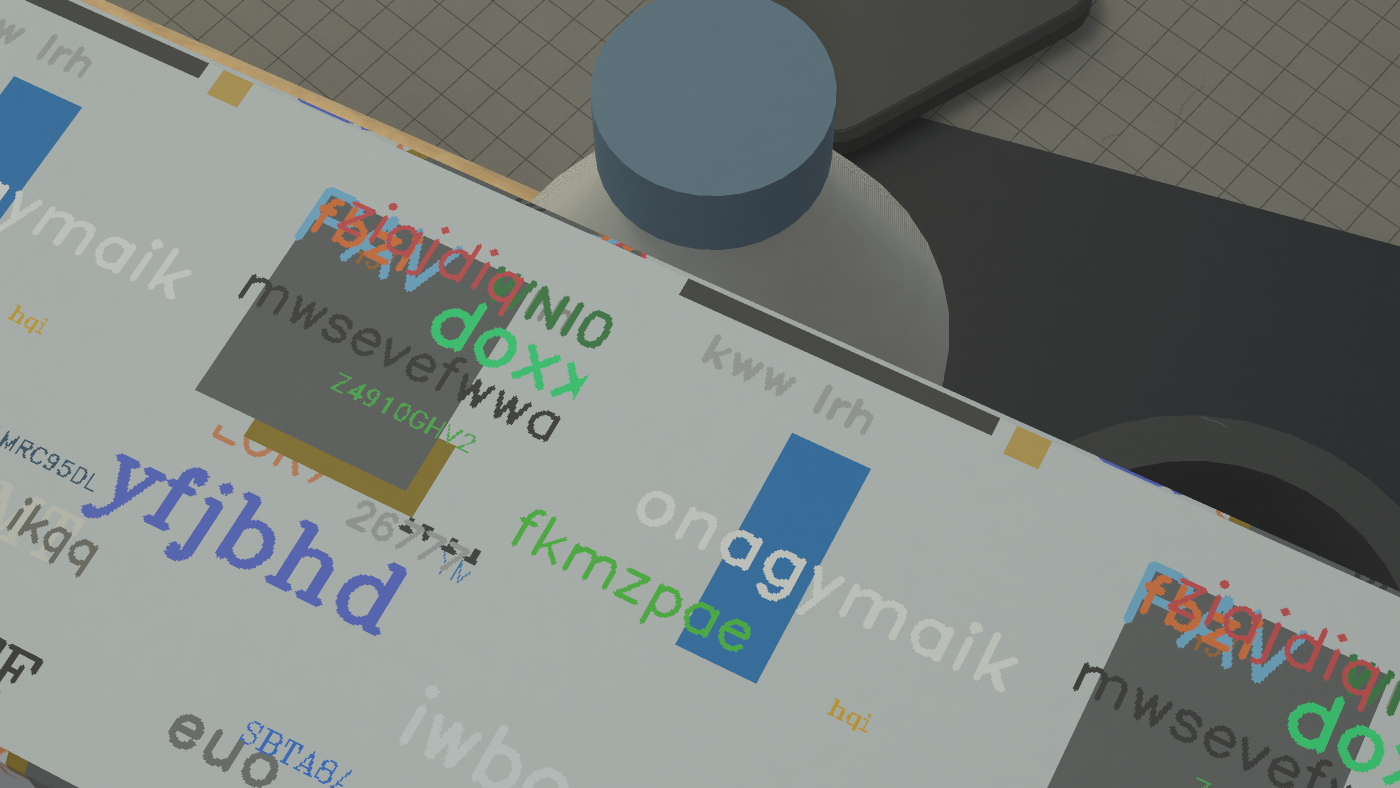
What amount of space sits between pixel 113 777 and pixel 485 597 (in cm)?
2.9

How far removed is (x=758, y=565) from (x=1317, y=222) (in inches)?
14.58

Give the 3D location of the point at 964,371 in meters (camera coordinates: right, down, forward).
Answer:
(0.053, -0.005, 0.517)

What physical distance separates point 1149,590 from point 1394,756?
0.02 m

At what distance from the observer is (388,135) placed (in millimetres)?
516

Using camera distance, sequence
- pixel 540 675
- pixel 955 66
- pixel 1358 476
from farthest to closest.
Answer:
pixel 955 66
pixel 1358 476
pixel 540 675

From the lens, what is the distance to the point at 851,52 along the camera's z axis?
21.34 inches

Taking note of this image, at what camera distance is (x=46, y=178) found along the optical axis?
0.669ft

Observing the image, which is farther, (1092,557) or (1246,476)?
(1246,476)

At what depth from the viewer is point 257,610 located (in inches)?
7.38

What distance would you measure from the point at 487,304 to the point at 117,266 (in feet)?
0.10

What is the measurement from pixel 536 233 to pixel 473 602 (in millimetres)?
31

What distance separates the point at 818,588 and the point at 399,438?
34 millimetres

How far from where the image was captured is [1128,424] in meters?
0.48

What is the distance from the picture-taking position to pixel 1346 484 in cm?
47.9

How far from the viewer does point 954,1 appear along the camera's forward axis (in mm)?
548

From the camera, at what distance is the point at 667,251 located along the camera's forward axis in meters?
0.32

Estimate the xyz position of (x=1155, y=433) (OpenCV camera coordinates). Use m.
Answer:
(0.086, 0.007, 0.484)

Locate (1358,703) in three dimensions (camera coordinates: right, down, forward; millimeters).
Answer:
(47, 22, 184)

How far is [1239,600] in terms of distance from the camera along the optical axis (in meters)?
0.19

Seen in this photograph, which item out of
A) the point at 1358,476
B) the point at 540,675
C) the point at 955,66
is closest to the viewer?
the point at 540,675

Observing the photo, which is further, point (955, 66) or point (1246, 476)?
point (955, 66)

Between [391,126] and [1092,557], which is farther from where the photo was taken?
[391,126]
